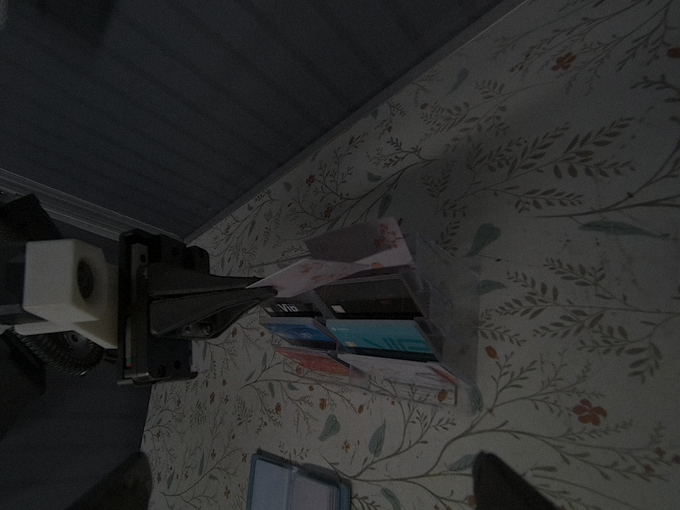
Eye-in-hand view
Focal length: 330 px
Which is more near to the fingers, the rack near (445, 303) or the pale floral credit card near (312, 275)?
pale floral credit card

